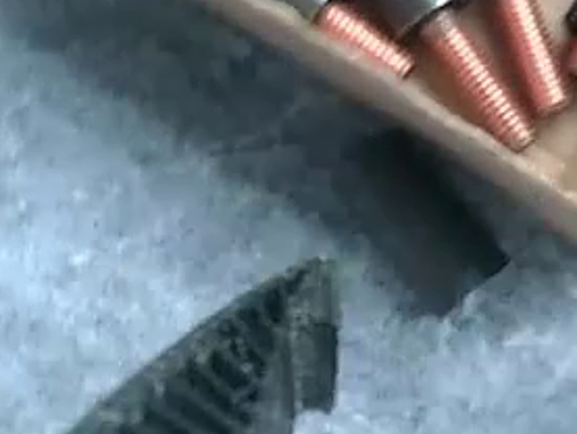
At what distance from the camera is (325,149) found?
192 mm

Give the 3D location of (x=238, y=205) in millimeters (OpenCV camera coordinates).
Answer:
(-10, -2, 193)

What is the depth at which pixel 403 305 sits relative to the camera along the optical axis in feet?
0.612

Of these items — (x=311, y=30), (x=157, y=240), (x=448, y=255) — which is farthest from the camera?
(x=157, y=240)

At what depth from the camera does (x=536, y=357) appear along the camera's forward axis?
182 mm

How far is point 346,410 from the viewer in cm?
18.6

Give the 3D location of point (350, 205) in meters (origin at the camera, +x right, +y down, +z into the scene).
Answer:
(0.012, -0.002, 0.190)

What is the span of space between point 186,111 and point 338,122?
0.031 meters

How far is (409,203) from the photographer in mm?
174

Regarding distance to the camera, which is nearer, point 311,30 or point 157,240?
point 311,30

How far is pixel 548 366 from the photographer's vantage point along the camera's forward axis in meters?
0.181

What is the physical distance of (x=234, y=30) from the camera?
197mm

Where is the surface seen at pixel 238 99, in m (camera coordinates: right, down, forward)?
(-0.010, -0.024, 0.195)

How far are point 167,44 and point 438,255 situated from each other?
0.073 metres

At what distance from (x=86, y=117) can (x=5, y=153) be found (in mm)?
17

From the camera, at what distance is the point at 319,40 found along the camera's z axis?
0.148 metres

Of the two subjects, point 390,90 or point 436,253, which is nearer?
point 390,90

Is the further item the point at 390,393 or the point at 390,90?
the point at 390,393

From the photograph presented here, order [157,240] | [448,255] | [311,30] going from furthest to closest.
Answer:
[157,240], [448,255], [311,30]

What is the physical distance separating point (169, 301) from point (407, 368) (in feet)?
0.158

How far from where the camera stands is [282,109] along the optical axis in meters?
0.194

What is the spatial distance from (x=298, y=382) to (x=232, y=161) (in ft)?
0.284

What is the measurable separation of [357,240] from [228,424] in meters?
0.096
